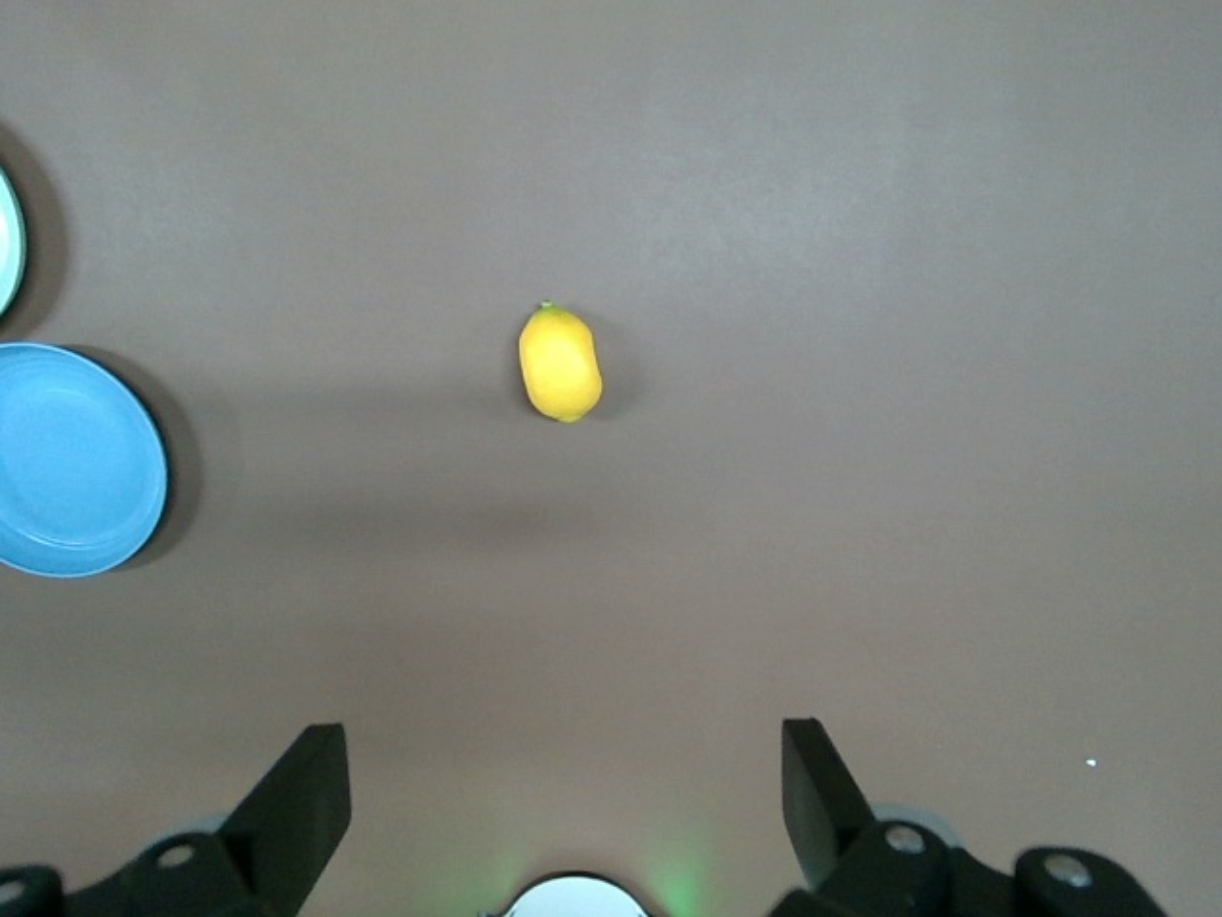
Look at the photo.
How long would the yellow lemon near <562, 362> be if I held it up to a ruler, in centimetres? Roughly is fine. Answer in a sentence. The real-world length of the yellow lemon near <562, 362> comes to approximately 9 cm.
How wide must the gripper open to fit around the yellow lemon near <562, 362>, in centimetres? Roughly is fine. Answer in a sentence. Width-wise, the yellow lemon near <562, 362> comes in at 6 cm.
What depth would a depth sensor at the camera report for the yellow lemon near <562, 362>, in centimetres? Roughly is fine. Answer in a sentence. The camera depth at the yellow lemon near <562, 362> is 53 cm.
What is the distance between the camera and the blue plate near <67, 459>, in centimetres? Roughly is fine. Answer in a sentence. Looking through the camera, the blue plate near <67, 459> is about 61 cm away.
